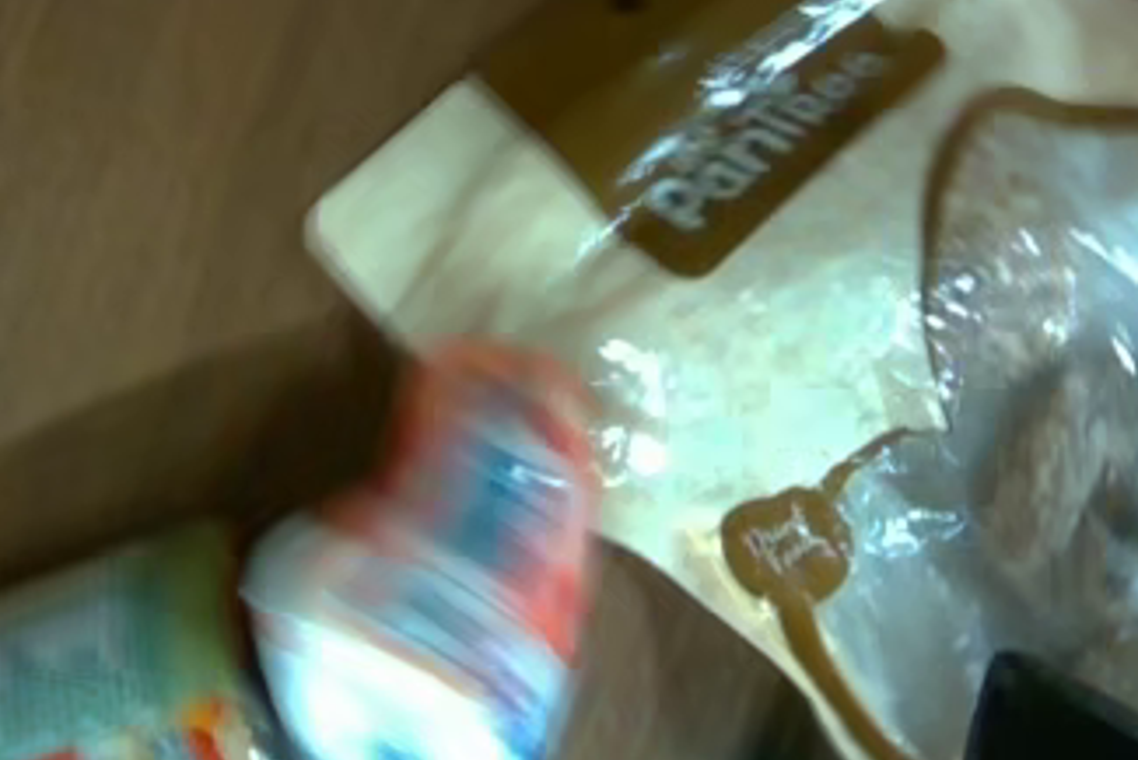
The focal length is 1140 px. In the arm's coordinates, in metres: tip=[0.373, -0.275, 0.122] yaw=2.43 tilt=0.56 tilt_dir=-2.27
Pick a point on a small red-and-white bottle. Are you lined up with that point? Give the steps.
Small red-and-white bottle: pixel (435, 576)
Going straight down, the gripper lands at: (427, 595)
Offset right in the image ≈ 0.001 m
Offset up in the image ≈ 0.002 m
Image right, in the arm's axes = (cos(yaw), sin(yaw)) = (cos(2.43), sin(2.43)) = (-0.757, 0.653)
Image up, in the arm's axes = (-sin(yaw), cos(yaw)) = (-0.653, -0.757)
Move = offset right × image right + offset up × image up = 0.001 × (-0.757, 0.653) + 0.002 × (-0.653, -0.757) = (-0.002, -0.001) m
Goal = tip + move = (0.373, -0.275) + (-0.002, -0.001) = (0.371, -0.276) m
Distance to move = √((-0.002)² + (-0.001)²) = 0.002 m
Lined up (within 0.02 m)? 0.002 < 0.02, so yes
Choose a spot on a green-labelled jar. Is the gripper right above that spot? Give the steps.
Green-labelled jar: pixel (68, 747)
Going straight down, the gripper lands at: (427, 595)
Offset right in the image ≈ -0.051 m
Offset up in the image ≈ -0.022 m
Image right, in the arm's axes = (cos(yaw), sin(yaw)) = (cos(2.43), sin(2.43)) = (-0.757, 0.653)
Image up, in the arm's axes = (-sin(yaw), cos(yaw)) = (-0.653, -0.757)
Move = offset right × image right + offset up × image up = -0.051 × (-0.757, 0.653) + (-0.022) × (-0.653, -0.757) = (0.053, -0.017) m
Goal = tip + move = (0.373, -0.275) + (0.053, -0.017) = (0.426, -0.292) m
Distance to move = √(0.053² + (-0.017)²) = 0.056 m
Lined up (within 0.02 m)? 0.056 ≥ 0.02, so no
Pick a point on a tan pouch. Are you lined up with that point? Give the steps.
Tan pouch: pixel (996, 365)
Going straight down, the gripper lands at: (427, 595)
Offset right in the image ≈ 0.100 m
Offset up in the image ≈ 0.036 m
Image right, in the arm's axes = (cos(yaw), sin(yaw)) = (cos(2.43), sin(2.43)) = (-0.757, 0.653)
Image up, in the arm's axes = (-sin(yaw), cos(yaw)) = (-0.653, -0.757)
Move = offset right × image right + offset up × image up = 0.100 × (-0.757, 0.653) + 0.036 × (-0.653, -0.757) = (-0.099, 0.038) m
Goal = tip + move = (0.373, -0.275) + (-0.099, 0.038) = (0.274, -0.237) m
Distance to move = √((-0.099)² + 0.038²) = 0.106 m
Lined up (within 0.02 m)? 0.106 ≥ 0.02, so no
